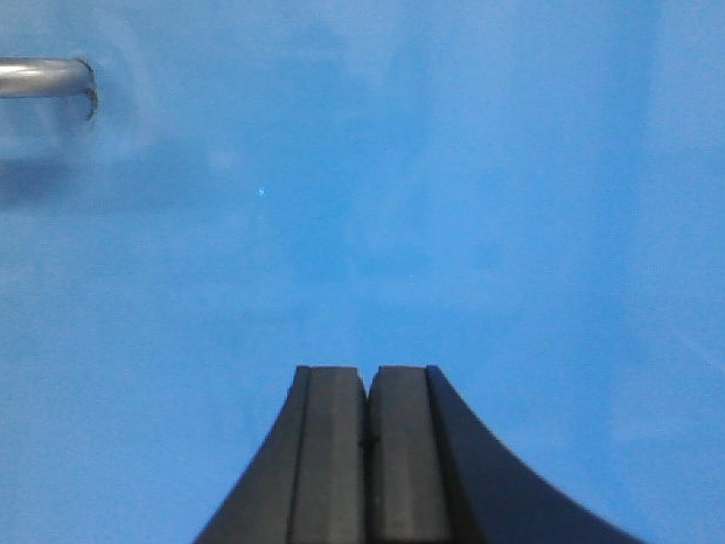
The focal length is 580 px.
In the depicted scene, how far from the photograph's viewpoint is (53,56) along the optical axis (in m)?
0.34

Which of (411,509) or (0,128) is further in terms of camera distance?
(0,128)

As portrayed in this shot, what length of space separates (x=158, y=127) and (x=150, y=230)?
0.07m

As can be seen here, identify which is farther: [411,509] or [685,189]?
[685,189]

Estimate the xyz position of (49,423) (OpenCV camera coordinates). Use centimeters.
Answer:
(-22.1, 10.7, 41.5)

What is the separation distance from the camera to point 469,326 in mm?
407

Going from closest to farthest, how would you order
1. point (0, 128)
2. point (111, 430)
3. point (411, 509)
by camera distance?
point (411, 509), point (0, 128), point (111, 430)

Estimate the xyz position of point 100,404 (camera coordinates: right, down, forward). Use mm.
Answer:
(-185, 94, 414)

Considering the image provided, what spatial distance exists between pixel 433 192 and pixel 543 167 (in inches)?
2.92

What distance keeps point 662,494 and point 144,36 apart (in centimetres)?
48.8

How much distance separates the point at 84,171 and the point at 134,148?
0.04 m

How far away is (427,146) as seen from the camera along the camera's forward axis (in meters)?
0.38

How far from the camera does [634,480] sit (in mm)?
442

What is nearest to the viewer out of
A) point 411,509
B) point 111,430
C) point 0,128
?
point 411,509

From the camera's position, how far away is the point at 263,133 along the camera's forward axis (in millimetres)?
368

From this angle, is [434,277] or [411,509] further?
[434,277]

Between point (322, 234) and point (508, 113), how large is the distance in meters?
0.14

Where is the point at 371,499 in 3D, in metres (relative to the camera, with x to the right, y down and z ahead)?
(0.001, 0.031, 0.080)

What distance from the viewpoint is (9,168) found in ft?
1.19

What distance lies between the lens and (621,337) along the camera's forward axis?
0.41 metres

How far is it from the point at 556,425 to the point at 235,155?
11.75 inches

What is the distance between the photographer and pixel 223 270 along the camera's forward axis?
15.36 inches

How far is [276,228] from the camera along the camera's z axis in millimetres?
384
